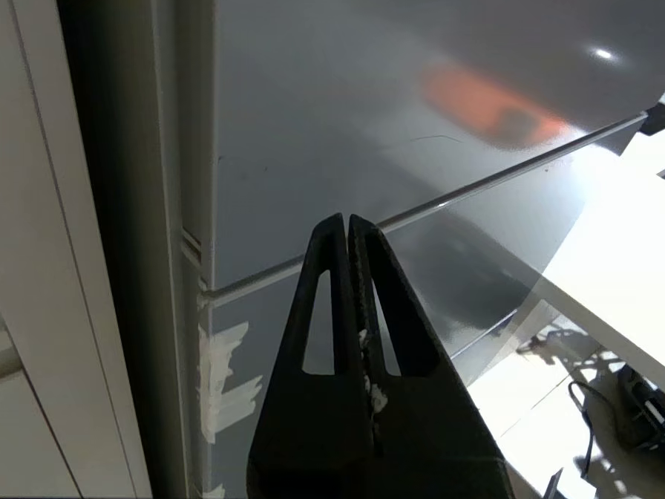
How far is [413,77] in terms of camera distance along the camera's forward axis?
27.1cm

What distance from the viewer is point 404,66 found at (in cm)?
26.1

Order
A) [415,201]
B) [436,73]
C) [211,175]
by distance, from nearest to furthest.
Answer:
[211,175] < [436,73] < [415,201]

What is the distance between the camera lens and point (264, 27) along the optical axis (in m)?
0.19

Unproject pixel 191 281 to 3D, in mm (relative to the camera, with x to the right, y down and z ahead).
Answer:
(-86, 19, 286)

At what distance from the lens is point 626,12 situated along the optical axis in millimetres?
392

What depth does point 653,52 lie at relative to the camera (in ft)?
1.60

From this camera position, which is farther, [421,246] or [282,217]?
[421,246]

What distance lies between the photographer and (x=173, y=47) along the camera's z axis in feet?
0.65

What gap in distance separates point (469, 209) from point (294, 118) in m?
0.25

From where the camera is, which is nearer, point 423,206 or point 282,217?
point 282,217

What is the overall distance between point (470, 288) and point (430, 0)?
1.356 ft

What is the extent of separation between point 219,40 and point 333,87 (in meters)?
0.07

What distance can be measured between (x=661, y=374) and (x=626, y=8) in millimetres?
572

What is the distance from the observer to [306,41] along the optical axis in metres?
0.21

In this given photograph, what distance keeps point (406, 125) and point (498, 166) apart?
160mm

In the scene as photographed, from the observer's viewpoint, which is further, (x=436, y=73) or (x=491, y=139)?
(x=491, y=139)

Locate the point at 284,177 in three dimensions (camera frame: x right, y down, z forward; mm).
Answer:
(-26, -38, 256)

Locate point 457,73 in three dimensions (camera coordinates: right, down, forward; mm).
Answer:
(76, -107, 296)

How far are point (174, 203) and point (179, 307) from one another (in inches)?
3.28

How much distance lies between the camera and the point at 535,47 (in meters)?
0.34

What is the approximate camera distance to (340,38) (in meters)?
0.22

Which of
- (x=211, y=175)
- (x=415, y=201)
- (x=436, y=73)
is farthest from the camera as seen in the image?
(x=415, y=201)
